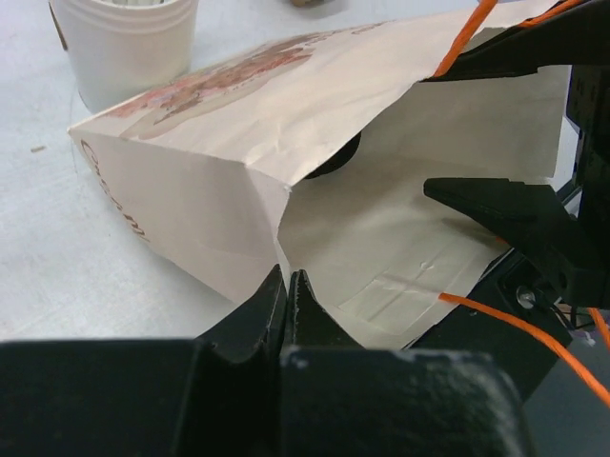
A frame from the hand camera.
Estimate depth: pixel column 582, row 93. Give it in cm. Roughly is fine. About 19 centimeters.
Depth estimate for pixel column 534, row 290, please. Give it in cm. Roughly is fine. About 48 centimeters.
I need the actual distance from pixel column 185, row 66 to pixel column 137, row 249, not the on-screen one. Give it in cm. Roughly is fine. About 17 centimeters.
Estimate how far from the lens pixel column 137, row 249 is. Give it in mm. About 340 millimeters.
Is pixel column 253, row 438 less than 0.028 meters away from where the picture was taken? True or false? False.
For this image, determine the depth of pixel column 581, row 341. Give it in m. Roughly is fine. About 0.48 meters.
